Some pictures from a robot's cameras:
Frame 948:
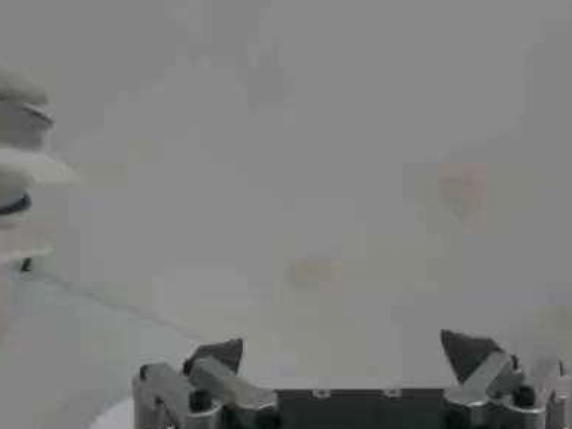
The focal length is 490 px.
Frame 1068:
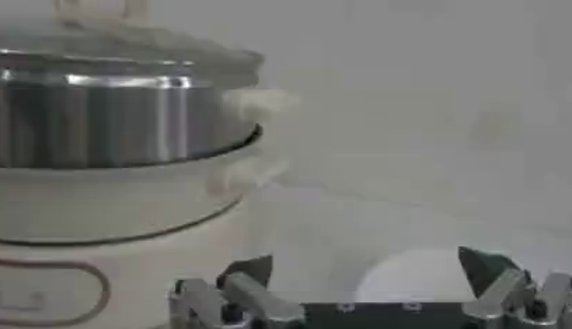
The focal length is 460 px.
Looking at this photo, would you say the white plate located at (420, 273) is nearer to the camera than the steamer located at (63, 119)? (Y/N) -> N.
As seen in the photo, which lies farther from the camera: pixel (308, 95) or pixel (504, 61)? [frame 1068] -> Pixel (308, 95).
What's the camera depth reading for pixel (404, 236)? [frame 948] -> 689 mm.
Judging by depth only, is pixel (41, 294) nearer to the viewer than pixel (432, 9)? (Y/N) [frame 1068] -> Y.
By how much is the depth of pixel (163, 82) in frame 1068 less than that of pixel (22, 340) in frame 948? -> 173 mm.
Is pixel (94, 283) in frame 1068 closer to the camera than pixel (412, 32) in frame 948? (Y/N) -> Y.
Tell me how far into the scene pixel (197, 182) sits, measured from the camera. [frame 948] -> 690 mm.
